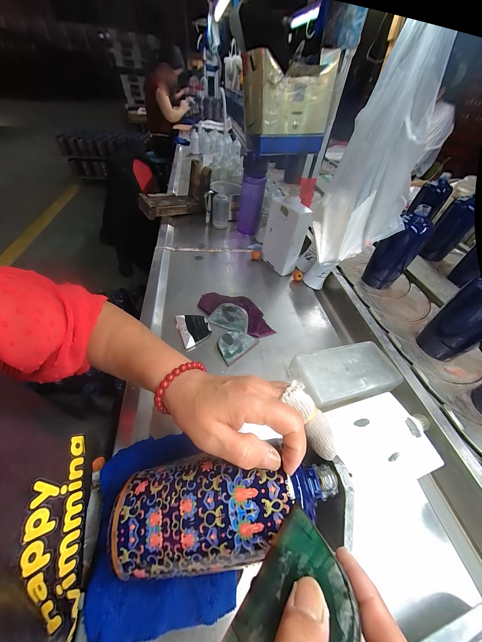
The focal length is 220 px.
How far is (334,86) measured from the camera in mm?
402

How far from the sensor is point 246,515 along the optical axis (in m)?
0.16

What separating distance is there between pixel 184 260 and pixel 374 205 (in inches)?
18.21

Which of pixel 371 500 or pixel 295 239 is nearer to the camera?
pixel 371 500

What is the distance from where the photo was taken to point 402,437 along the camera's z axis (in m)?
0.31

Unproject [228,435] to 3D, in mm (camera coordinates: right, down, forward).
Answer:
(-9, 87, 167)

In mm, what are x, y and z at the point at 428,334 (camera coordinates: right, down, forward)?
(385, 28, 448)

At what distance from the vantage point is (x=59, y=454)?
0.19 m

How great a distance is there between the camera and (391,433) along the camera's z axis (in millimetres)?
309

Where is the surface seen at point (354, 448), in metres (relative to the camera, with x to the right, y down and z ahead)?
(0.150, 0.169, 0.290)

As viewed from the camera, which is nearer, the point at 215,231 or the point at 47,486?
the point at 47,486

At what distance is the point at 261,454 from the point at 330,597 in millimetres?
76

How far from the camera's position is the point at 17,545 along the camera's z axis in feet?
0.49

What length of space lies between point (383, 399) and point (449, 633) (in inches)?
8.78

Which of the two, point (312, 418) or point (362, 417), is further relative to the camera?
point (362, 417)

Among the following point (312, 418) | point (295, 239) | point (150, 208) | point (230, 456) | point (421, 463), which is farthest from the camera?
point (150, 208)

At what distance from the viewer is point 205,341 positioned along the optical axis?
0.43 meters

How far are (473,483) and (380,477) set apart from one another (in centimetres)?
13.6

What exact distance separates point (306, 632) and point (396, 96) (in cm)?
48.5

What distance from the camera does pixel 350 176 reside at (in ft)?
1.08

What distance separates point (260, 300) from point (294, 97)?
39.1cm

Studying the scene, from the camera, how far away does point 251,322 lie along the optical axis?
1.511 ft

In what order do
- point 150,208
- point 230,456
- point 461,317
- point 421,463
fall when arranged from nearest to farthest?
1. point 230,456
2. point 421,463
3. point 461,317
4. point 150,208
